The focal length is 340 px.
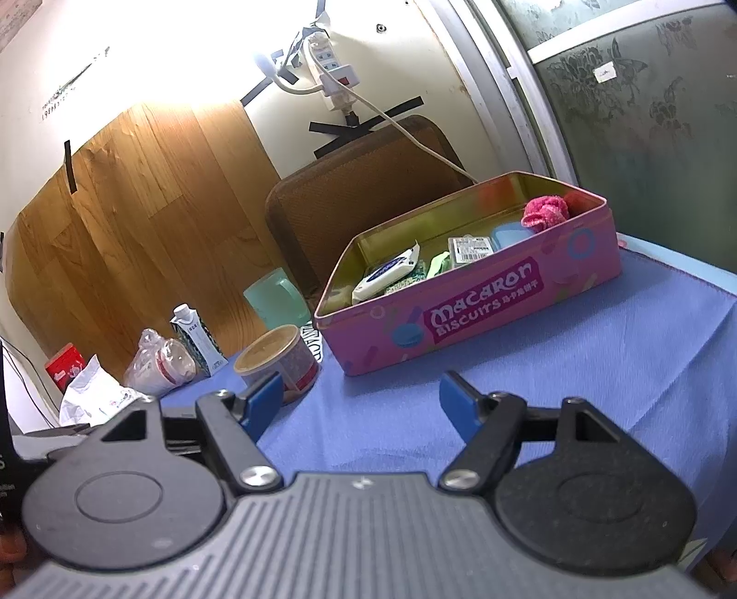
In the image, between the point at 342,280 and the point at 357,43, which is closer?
the point at 342,280

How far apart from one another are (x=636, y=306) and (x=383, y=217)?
1.447 feet

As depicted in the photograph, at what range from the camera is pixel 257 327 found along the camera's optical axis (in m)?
0.615

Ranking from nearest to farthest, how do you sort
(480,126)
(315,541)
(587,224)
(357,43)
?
1. (315,541)
2. (587,224)
3. (357,43)
4. (480,126)

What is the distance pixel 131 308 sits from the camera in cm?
59.4

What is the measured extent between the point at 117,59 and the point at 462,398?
0.814 m

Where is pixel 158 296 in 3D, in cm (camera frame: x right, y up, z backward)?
(-41.0, -0.3, -59.7)

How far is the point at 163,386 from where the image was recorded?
528 mm

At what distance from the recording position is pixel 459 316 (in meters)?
0.280

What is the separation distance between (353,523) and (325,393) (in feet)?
0.899

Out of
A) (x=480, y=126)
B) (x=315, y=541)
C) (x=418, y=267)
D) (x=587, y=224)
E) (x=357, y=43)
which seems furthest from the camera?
(x=480, y=126)

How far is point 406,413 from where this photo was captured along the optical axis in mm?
244

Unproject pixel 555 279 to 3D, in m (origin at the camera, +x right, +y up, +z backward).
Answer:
(0.160, 0.012, -0.255)

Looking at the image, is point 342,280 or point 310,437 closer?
point 310,437

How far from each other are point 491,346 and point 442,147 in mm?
441

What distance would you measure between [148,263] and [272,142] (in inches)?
13.17

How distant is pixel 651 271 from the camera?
223 millimetres

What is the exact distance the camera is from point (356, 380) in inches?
12.37

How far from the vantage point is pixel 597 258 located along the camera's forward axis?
242mm

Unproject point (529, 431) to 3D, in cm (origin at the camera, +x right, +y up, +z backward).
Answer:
(4.7, -3.9, -8.5)

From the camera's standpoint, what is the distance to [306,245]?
580 mm

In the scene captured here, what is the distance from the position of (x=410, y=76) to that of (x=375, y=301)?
498 mm

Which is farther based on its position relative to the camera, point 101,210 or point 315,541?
point 101,210
